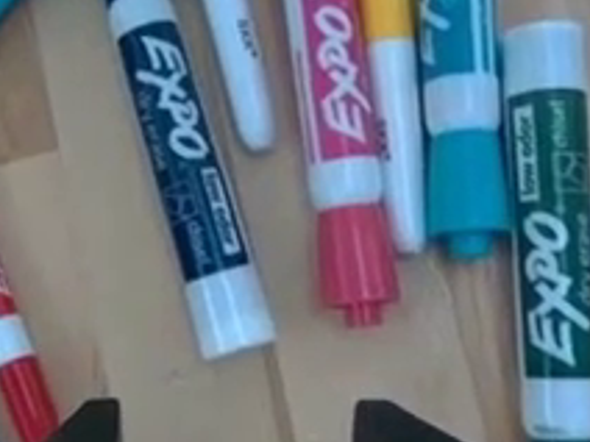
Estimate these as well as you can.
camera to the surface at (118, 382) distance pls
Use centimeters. 22.5 cm
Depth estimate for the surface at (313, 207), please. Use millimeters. 230 mm
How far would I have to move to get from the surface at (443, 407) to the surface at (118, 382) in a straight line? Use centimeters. 8.0 cm
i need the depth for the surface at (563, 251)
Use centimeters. 20.7 cm
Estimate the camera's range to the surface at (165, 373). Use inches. 8.9 in
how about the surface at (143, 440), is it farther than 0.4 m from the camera no
